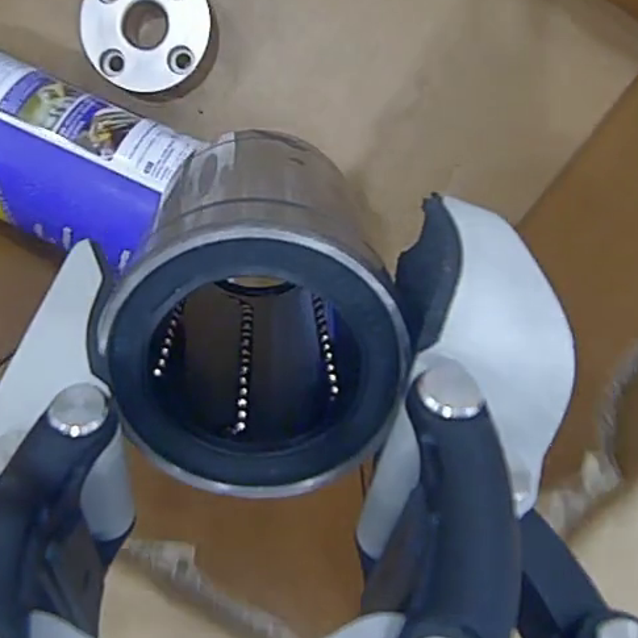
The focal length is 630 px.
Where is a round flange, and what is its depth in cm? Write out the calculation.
Pixel: (146, 21)
Edge pixels: (80, 23), (211, 23)
Size in the image = 211 - 80 = 131 px
Actual size ≈ 5.5 cm
Depth = focal length · actual size / size in the image = 630 · 5.5 / 131 = 26.5 cm
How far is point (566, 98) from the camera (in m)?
0.26
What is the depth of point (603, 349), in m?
0.18
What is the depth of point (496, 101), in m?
0.27
